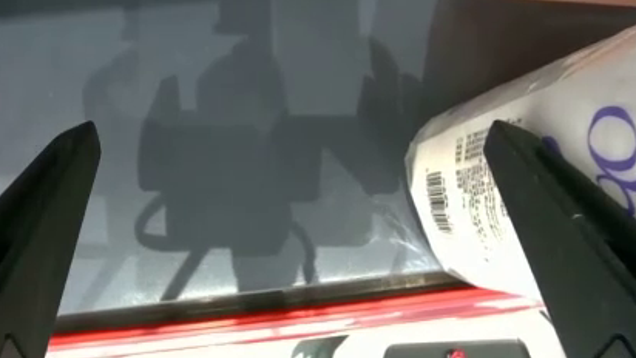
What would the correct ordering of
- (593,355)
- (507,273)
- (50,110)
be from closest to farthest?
(593,355) < (507,273) < (50,110)

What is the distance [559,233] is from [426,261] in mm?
128

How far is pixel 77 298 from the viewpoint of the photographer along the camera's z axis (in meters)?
0.203

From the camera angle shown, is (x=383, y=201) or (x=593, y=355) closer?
(x=593, y=355)

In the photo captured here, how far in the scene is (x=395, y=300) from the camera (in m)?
0.224

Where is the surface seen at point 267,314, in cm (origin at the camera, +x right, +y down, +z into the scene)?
(-2.2, 5.7, 21.7)

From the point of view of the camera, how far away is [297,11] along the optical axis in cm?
22.8

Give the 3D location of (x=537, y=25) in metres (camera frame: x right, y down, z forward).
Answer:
(0.100, -0.071, 0.244)

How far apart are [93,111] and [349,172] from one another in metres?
0.115

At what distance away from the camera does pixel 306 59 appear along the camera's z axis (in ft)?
0.745

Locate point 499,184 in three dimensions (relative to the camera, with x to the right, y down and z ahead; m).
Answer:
(0.044, 0.001, 0.131)

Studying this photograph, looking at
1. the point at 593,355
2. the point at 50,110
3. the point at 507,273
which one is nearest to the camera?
the point at 593,355

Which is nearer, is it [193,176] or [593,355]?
[593,355]

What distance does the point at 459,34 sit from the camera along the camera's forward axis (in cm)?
23.8

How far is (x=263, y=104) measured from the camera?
0.730 feet

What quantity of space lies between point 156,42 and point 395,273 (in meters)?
0.145

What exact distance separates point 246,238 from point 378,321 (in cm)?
6.8

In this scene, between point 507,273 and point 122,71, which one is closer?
point 507,273

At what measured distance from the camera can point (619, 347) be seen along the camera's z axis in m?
0.085

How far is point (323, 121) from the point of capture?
0.226 meters

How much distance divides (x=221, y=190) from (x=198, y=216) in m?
0.015

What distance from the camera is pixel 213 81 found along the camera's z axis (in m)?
0.220

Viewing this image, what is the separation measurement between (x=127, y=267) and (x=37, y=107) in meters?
0.080
